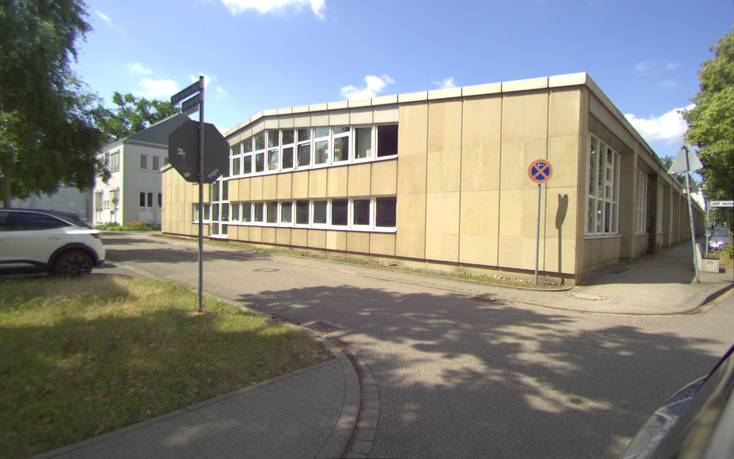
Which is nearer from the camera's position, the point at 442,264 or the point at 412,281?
the point at 412,281

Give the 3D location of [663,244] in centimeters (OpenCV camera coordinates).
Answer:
(1952, 118, 2455)

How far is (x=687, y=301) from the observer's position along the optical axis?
773cm

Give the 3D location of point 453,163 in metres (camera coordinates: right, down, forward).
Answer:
(2.79, -1.82, 11.61)

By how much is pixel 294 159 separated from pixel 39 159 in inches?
360

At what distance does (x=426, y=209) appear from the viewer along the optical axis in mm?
12261

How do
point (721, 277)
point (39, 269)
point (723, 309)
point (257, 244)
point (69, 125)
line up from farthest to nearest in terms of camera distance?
1. point (257, 244)
2. point (69, 125)
3. point (721, 277)
4. point (39, 269)
5. point (723, 309)

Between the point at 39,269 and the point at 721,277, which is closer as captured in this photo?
the point at 39,269

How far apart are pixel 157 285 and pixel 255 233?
37.9ft

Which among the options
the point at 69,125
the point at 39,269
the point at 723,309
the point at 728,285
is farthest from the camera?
the point at 69,125

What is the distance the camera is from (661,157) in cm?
1943

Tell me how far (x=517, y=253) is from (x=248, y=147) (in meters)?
17.1

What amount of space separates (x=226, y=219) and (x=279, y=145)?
22.3ft

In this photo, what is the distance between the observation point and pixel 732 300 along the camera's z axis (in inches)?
316

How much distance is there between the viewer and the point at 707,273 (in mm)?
11862

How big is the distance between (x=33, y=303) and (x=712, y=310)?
1140 cm

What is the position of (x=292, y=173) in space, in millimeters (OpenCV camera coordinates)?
(-3198, -2260, 17356)

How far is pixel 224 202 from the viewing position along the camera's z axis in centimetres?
2221

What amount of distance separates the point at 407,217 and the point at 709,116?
1373 cm

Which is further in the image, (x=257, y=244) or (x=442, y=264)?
(x=257, y=244)

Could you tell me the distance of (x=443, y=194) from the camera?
11.8 meters

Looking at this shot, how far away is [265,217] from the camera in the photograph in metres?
19.2

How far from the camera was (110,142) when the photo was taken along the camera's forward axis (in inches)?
611
